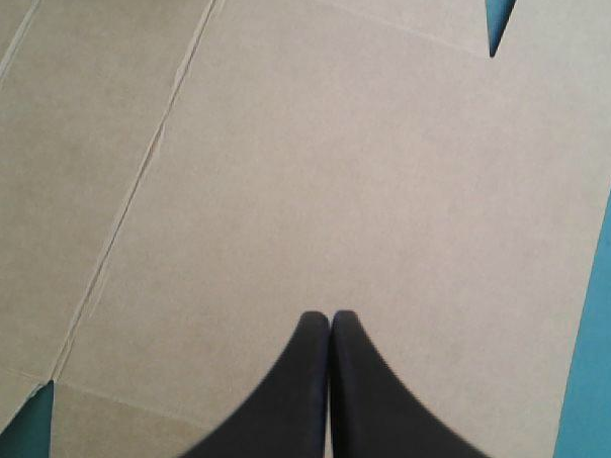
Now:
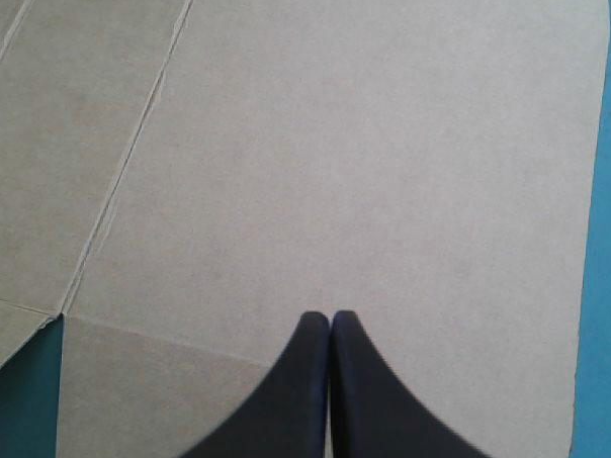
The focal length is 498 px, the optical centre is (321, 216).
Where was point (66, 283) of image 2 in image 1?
[56, 350]
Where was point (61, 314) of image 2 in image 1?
[51, 381]
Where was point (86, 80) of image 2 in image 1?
[83, 129]
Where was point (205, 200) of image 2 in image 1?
[201, 268]
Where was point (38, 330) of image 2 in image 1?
[29, 398]
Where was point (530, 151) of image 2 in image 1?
[533, 231]
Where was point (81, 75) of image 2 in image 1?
[78, 123]
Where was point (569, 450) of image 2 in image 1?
out of view
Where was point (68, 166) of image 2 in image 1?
[61, 224]
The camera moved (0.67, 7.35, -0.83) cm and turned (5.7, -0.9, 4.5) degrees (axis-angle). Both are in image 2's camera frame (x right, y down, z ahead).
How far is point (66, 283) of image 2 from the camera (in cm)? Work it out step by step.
Match in image 1: (56, 350)
Lens distortion: small
With the camera's turn undone = (56, 350) rotated by (-5.7, 0.9, -4.5) degrees = (71, 424)
Shift in y = 424 - 283 = 141 px
Pixels from centre = 424 - 216 = 208 px
Depth = (focal length · move down - pixels from centre · move ahead) / shift = (498 · 7.35 - 208 · (-0.83)) / 141 = (3660.3 - (-172.64)) / 141 = 3832.94 / 141 = 27.2 cm
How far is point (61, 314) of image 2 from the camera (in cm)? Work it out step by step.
Match in image 1: (51, 381)
Lens distortion: small
With the camera's turn undone = (51, 381) rotated by (-5.7, 0.9, -4.5) degrees = (66, 458)
Shift in y = 458 - 314 = 144 px
Pixels from centre = 458 - 216 = 242 px
Depth = (focal length · move down - pixels from centre · move ahead) / shift = (498 · 7.35 - 242 · (-0.83)) / 144 = (3660.3 - (-200.86)) / 144 = 3861.16 / 144 = 26.8 cm
